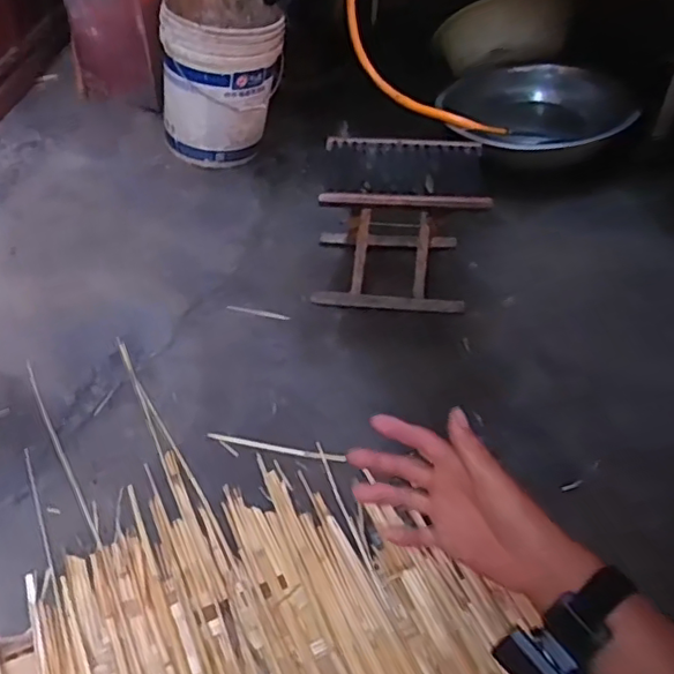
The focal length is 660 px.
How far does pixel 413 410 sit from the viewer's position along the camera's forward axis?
4.065 ft

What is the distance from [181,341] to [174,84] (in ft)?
2.498

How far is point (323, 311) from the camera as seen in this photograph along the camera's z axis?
56.14 inches

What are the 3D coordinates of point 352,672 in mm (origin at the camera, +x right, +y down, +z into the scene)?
(13, 423, 903)

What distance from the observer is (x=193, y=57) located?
1545mm

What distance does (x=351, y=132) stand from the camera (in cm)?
236.2

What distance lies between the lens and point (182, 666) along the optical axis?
0.893m

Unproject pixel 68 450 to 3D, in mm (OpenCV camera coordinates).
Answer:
(-467, 196, 1116)

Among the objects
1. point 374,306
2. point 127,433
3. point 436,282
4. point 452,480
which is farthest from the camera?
point 436,282

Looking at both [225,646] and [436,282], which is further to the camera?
[436,282]

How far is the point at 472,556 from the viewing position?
566mm

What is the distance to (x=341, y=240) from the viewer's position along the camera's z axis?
1.617 m

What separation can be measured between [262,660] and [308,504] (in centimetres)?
24.0

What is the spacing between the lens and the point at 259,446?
3.814ft

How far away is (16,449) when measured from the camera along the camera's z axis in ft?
3.596

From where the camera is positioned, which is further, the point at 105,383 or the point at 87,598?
the point at 105,383

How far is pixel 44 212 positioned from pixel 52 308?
1.018 feet

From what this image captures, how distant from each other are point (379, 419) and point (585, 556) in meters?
0.186

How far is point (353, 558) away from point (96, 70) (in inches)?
67.10

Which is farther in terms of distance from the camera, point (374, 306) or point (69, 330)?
point (374, 306)

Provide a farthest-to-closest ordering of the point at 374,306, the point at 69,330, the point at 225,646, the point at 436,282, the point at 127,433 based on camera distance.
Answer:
1. the point at 436,282
2. the point at 374,306
3. the point at 69,330
4. the point at 127,433
5. the point at 225,646

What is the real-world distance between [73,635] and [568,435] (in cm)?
84.1

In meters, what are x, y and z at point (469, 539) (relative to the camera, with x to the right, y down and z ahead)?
(0.101, 0.159, 0.568)
